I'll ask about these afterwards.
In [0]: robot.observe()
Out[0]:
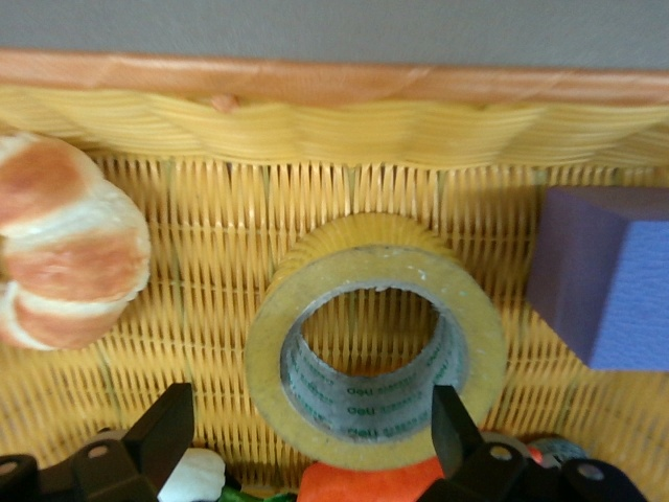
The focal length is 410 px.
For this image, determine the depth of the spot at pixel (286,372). ~18.1 cm
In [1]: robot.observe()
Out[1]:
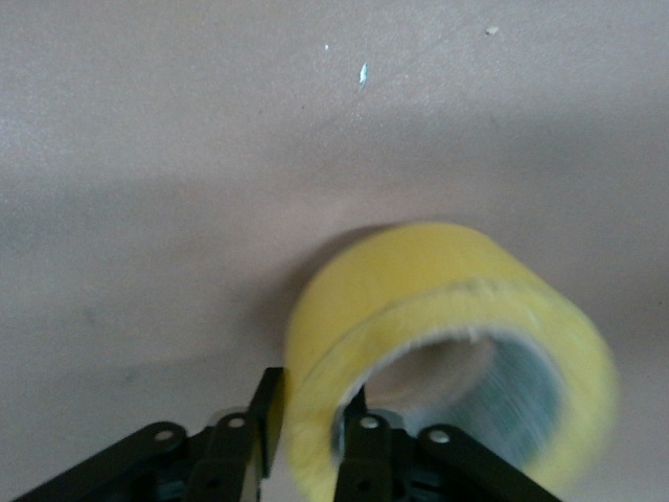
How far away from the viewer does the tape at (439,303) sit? ~11.7 cm
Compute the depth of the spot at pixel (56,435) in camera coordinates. ~16.9 cm
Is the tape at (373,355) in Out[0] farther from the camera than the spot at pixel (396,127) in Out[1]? Yep
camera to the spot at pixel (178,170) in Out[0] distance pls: ~19.2 cm
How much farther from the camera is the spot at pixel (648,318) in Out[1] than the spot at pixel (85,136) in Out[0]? 4.8 cm
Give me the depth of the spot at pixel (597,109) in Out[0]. ~12.9 cm
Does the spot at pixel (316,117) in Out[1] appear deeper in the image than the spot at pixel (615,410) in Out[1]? Nope
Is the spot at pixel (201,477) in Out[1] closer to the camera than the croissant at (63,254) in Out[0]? Yep
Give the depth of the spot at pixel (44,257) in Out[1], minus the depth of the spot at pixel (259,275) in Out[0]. -6.1 cm
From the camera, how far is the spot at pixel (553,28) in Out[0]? ~17.5 cm
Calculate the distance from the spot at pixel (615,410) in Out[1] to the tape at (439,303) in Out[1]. ~19.2 cm
